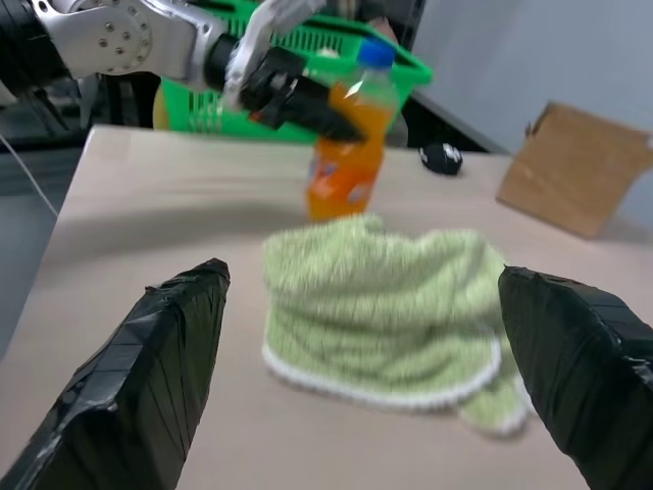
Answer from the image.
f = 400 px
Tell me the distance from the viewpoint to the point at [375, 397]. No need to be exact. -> 27 cm
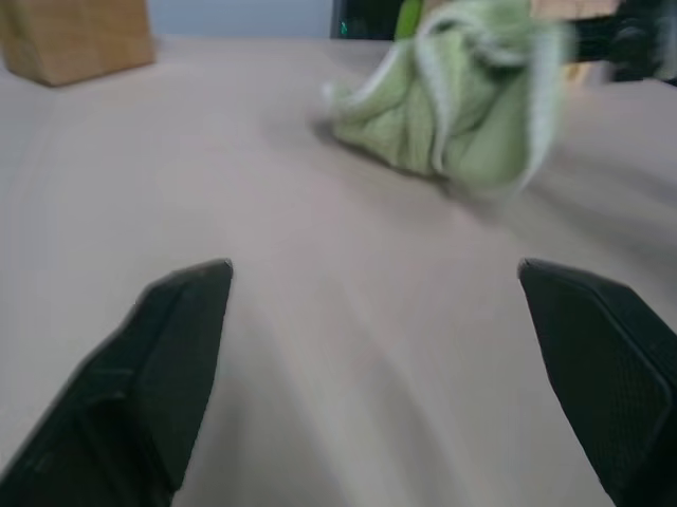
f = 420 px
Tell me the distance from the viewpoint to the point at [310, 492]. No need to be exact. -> 14 cm
